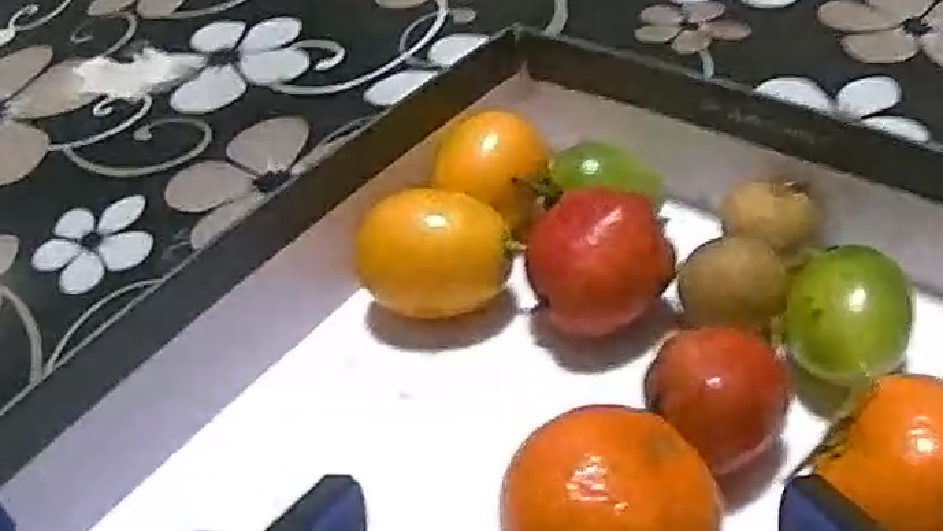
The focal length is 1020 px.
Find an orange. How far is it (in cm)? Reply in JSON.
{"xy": [611, 508], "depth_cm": 17.0}
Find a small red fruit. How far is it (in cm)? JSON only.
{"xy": [717, 385], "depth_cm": 19.9}
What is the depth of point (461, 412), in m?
0.236
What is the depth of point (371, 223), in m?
0.247
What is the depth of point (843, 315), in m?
0.216
